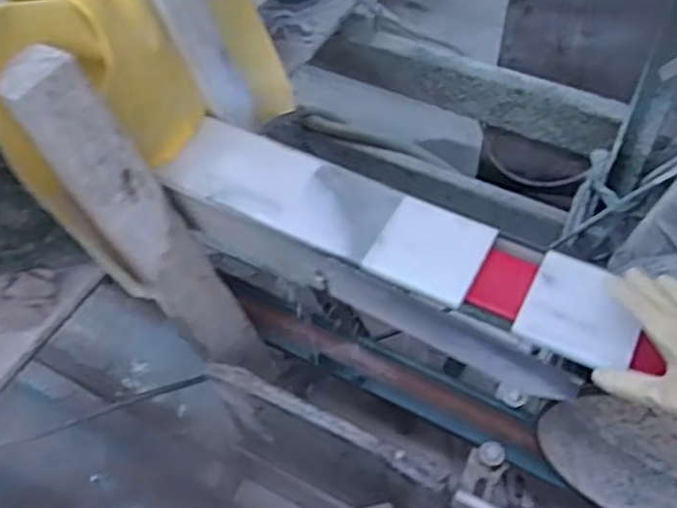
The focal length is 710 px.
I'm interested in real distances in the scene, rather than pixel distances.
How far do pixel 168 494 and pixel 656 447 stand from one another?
3.089 feet

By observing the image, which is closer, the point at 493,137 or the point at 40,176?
the point at 40,176

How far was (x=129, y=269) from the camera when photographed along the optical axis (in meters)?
0.727

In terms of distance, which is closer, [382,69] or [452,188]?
[382,69]

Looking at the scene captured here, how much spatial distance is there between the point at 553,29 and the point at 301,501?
100.7 cm

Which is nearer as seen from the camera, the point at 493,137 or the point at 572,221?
the point at 572,221

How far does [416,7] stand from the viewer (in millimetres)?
2286

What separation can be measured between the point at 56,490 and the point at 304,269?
2.925ft

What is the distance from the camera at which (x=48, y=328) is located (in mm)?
730

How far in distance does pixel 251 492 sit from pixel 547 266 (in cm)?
72.1

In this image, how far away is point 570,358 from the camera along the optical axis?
2.019ft

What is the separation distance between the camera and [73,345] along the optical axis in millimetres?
1533

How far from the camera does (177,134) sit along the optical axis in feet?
2.535

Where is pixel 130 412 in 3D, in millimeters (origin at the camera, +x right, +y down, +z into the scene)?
(-410, 312, 1398)

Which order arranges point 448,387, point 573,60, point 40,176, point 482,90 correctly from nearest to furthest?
1. point 40,176
2. point 448,387
3. point 482,90
4. point 573,60

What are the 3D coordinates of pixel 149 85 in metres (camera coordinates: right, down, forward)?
(-0.192, -0.171, 0.721)

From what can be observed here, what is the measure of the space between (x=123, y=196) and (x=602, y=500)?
63.4 centimetres

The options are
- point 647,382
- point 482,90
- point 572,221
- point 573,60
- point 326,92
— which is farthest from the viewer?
point 326,92

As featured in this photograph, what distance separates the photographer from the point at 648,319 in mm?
576

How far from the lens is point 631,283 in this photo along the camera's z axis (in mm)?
629

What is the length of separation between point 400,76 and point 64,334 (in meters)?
0.891

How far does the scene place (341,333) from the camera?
0.967 meters

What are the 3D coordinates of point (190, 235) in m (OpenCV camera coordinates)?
(-0.159, -0.020, 0.761)
